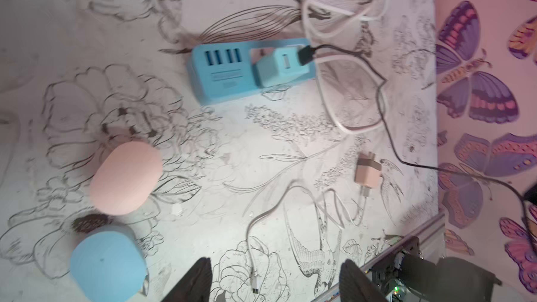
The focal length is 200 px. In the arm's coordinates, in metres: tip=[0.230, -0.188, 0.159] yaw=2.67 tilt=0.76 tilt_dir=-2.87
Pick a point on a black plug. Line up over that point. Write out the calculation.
Black plug: pixel (305, 54)
Going straight down, the gripper lands at: (197, 207)
Gap right in the picture ≈ 0.074 m
Gap up in the picture ≈ 0.141 m
Picture right, in the arm's axes = (cos(yaw), sin(yaw)) = (cos(2.67), sin(2.67)) = (-0.891, 0.454)
Picture up, in the arm's axes = (-sin(yaw), cos(yaw)) = (-0.454, -0.891)
Move = gap right × picture right + gap up × picture up = 0.074 × (-0.891, 0.454) + 0.141 × (-0.454, -0.891) = (-0.130, -0.092) m
Goal = tip + move = (0.230, -0.188) + (-0.130, -0.092) = (0.100, -0.280) m
Length of the move = √((-0.130)² + (-0.092)²) = 0.159 m
Already lined up (within 0.02 m)? 0.159 ≥ 0.02, so no
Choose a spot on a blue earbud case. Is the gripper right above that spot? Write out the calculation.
Blue earbud case: pixel (107, 264)
Going straight down, the gripper lands at: (197, 207)
Gap right in the picture ≈ -0.072 m
Gap up in the picture ≈ -0.028 m
Picture right, in the arm's axes = (cos(yaw), sin(yaw)) = (cos(2.67), sin(2.67)) = (-0.891, 0.454)
Picture up, in the arm's axes = (-sin(yaw), cos(yaw)) = (-0.454, -0.891)
Move = gap right × picture right + gap up × picture up = -0.072 × (-0.891, 0.454) + (-0.028) × (-0.454, -0.891) = (0.077, -0.008) m
Goal = tip + move = (0.230, -0.188) + (0.077, -0.008) = (0.307, -0.196) m
Length of the move = √(0.077² + (-0.008)²) = 0.077 m
Lined up (within 0.02 m)? 0.077 ≥ 0.02, so no
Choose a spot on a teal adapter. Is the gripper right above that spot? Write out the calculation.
Teal adapter: pixel (282, 67)
Going straight down, the gripper lands at: (197, 207)
Gap right in the picture ≈ 0.055 m
Gap up in the picture ≈ 0.129 m
Picture right, in the arm's axes = (cos(yaw), sin(yaw)) = (cos(2.67), sin(2.67)) = (-0.891, 0.454)
Picture up, in the arm's axes = (-sin(yaw), cos(yaw)) = (-0.454, -0.891)
Move = gap right × picture right + gap up × picture up = 0.055 × (-0.891, 0.454) + 0.129 × (-0.454, -0.891) = (-0.108, -0.090) m
Goal = tip + move = (0.230, -0.188) + (-0.108, -0.090) = (0.122, -0.278) m
Length of the move = √((-0.108)² + (-0.090)²) = 0.141 m
Lined up (within 0.02 m)? 0.141 ≥ 0.02, so no
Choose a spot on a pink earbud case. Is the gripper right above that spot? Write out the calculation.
Pink earbud case: pixel (125, 178)
Going straight down, the gripper lands at: (197, 207)
Gap right in the picture ≈ -0.062 m
Gap up in the picture ≈ 0.036 m
Picture right, in the arm's axes = (cos(yaw), sin(yaw)) = (cos(2.67), sin(2.67)) = (-0.891, 0.454)
Picture up, in the arm's axes = (-sin(yaw), cos(yaw)) = (-0.454, -0.891)
Move = gap right × picture right + gap up × picture up = -0.062 × (-0.891, 0.454) + 0.036 × (-0.454, -0.891) = (0.039, -0.060) m
Goal = tip + move = (0.230, -0.188) + (0.039, -0.060) = (0.269, -0.248) m
Length of the move = √(0.039² + (-0.060)²) = 0.072 m
Lined up (within 0.02 m)? 0.072 ≥ 0.02, so no
